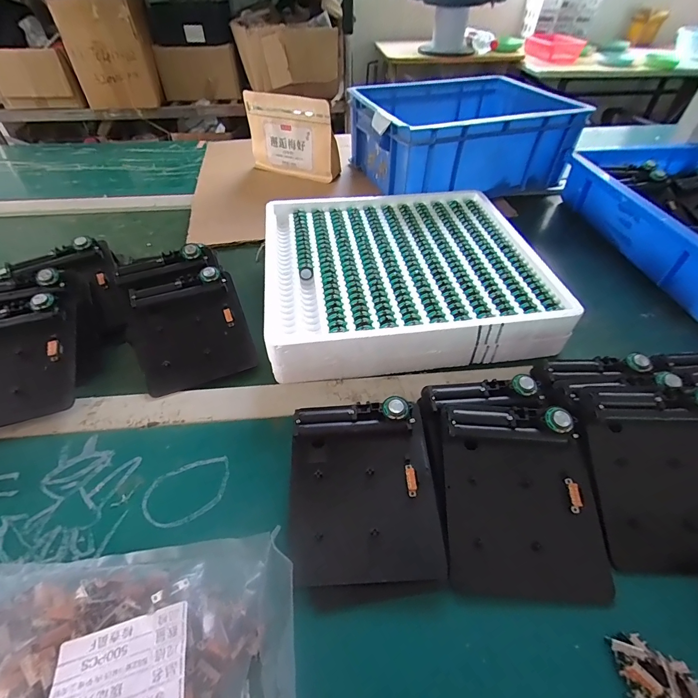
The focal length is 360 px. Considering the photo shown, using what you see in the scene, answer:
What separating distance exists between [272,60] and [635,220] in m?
1.533

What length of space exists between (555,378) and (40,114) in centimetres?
224.0

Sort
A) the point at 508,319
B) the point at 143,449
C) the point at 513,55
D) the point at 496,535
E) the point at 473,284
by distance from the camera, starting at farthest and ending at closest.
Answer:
the point at 513,55 → the point at 473,284 → the point at 508,319 → the point at 143,449 → the point at 496,535

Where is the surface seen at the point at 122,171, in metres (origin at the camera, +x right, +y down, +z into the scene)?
(-0.461, -0.363, 0.742)

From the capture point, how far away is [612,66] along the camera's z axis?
5.891 ft

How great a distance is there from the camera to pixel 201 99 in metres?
1.649

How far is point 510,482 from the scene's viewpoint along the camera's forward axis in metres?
0.281

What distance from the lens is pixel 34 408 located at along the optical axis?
343mm

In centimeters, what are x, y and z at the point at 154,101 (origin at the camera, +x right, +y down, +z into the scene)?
(-83.1, -105.6, 155.6)

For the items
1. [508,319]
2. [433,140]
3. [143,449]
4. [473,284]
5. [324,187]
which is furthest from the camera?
[324,187]

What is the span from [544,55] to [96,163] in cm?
205.7

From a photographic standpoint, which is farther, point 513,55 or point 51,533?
point 513,55

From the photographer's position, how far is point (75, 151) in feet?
2.733

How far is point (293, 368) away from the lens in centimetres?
35.8

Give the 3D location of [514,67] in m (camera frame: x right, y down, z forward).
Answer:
(0.781, -1.330, 1.720)

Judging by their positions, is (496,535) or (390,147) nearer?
(496,535)

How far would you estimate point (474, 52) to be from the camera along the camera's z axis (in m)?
1.714

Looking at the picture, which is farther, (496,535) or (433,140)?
(433,140)

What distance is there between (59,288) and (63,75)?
1.706 meters

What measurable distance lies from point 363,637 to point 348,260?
35.7cm

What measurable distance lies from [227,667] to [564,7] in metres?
2.816

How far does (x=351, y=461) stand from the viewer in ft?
0.952

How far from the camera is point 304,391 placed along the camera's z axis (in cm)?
36.7
